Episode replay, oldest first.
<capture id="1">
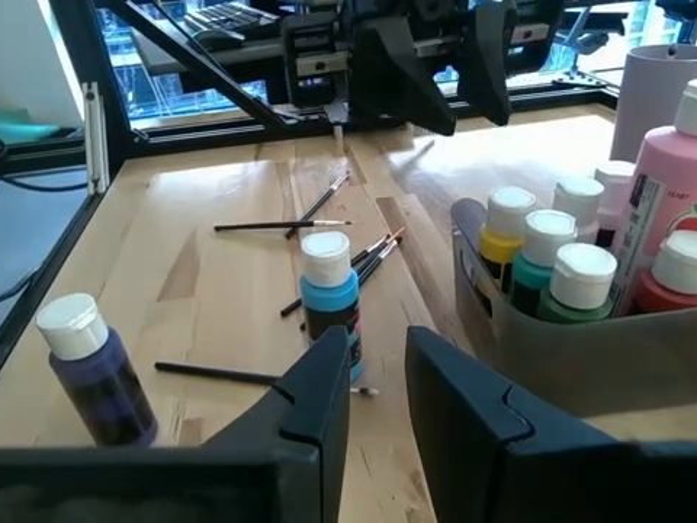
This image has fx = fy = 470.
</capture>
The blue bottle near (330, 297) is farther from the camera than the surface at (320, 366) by 18.3 cm.
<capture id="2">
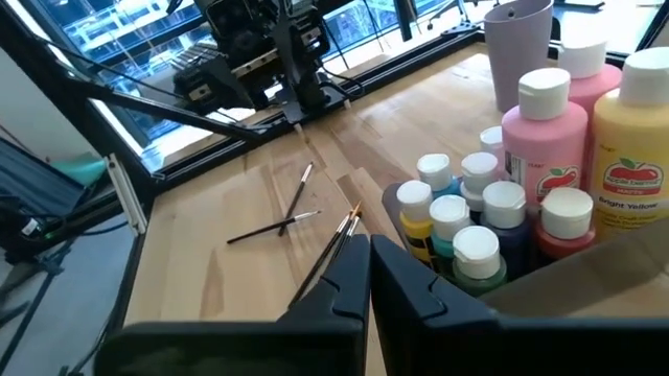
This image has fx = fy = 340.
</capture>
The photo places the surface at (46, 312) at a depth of 193.1 cm.
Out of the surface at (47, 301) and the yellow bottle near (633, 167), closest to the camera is the yellow bottle near (633, 167).
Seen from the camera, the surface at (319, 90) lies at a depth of 65.5 cm.
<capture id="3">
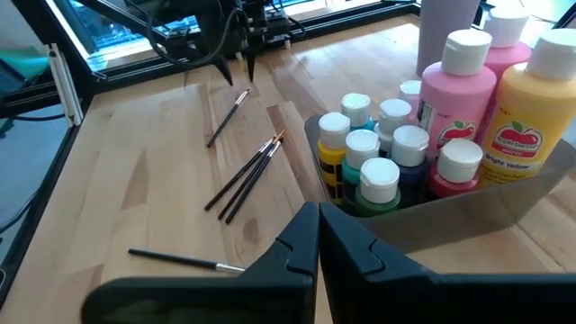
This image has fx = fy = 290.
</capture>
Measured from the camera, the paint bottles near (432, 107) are 22.5 cm away.
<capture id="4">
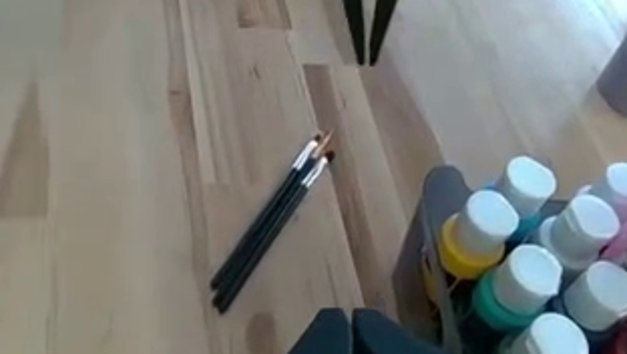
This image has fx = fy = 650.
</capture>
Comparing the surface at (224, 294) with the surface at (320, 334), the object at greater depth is the surface at (224, 294).
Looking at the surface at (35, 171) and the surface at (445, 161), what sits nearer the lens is the surface at (35, 171).
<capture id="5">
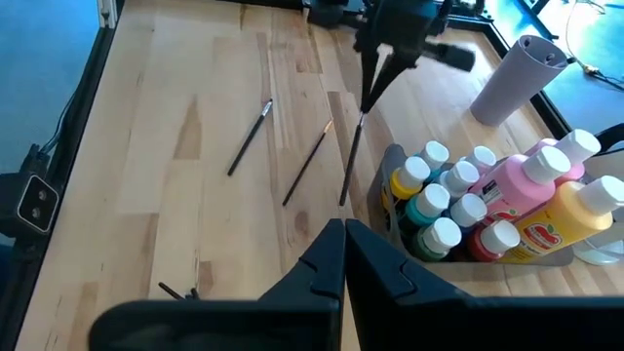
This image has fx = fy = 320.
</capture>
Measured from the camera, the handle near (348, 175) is 41.6 cm away.
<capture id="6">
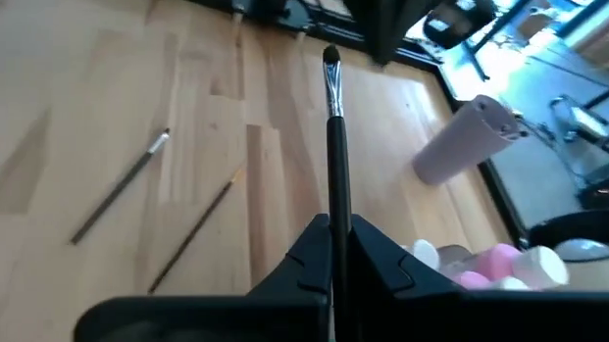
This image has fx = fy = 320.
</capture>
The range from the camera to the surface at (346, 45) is 57.9 cm.
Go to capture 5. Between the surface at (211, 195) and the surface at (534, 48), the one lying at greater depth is the surface at (534, 48).
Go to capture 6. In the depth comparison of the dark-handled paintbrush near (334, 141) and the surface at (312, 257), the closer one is the surface at (312, 257).
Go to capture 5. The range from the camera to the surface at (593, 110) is 219.3 cm.
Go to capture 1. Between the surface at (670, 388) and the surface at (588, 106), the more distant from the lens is the surface at (588, 106).
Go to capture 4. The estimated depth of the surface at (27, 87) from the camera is 43.9 cm.
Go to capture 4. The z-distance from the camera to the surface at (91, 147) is 41.9 cm.
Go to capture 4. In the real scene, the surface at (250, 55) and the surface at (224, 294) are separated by 20.7 cm, point to point.
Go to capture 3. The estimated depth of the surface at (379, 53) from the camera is 56.3 cm.
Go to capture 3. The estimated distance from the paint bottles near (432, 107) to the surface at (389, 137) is 4.8 cm.
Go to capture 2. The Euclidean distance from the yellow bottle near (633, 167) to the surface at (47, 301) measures 274.6 cm.
